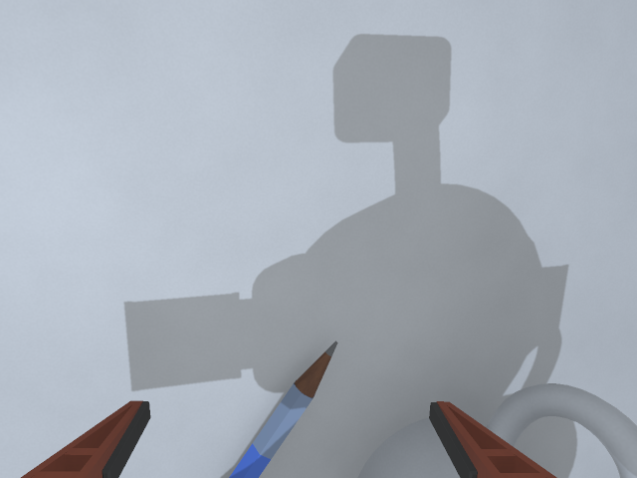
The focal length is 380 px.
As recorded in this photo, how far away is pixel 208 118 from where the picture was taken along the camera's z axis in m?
0.112

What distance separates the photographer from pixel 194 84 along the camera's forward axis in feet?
0.359

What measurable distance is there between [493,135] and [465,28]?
1.44 inches

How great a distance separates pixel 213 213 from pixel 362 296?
6.0 centimetres

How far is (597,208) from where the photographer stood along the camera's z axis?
0.520 ft

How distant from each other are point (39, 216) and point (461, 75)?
139 millimetres

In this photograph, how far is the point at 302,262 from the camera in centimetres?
12.9

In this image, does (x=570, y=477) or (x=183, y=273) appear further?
(x=570, y=477)

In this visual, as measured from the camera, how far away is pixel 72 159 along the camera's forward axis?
0.341ft

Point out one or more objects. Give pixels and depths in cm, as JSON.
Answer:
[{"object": "pencil", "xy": [283, 419], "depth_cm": 12.9}]

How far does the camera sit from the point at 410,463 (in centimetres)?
14.0

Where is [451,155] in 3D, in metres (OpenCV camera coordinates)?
(0.045, -0.029, 0.137)

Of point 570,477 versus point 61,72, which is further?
point 570,477

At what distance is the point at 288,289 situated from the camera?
13.0cm

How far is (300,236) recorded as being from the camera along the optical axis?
0.127 m

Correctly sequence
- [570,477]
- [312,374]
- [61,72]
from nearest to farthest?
1. [61,72]
2. [312,374]
3. [570,477]

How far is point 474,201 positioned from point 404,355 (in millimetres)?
62

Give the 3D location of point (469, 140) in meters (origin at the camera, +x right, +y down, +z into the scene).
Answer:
(0.052, -0.034, 0.137)
